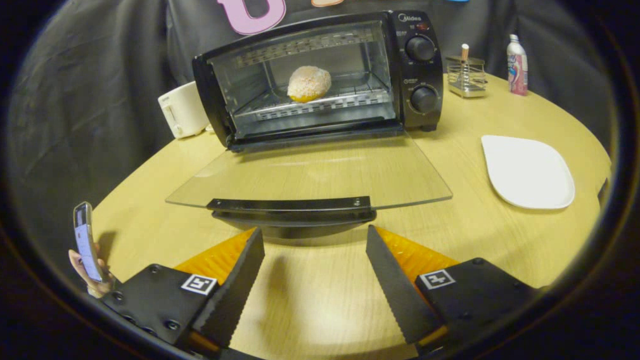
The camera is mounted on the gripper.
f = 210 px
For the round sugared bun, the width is 0.059 m.
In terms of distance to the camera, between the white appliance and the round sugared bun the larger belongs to the white appliance.
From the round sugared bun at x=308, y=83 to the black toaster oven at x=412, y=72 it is 0.137 m.
